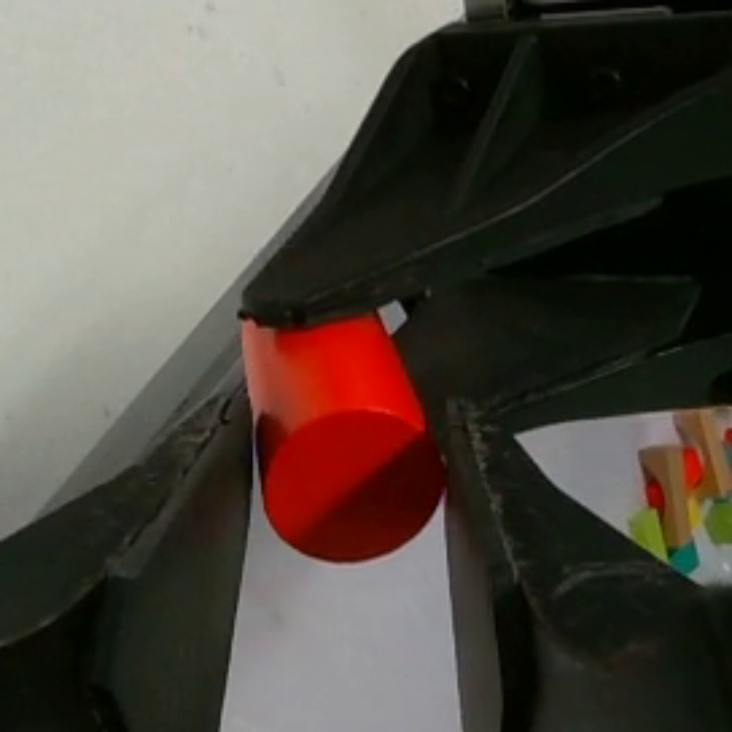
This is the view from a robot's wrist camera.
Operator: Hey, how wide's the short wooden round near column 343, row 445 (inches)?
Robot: 0.8 in
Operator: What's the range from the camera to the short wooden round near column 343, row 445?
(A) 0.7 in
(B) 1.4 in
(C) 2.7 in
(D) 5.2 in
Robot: D
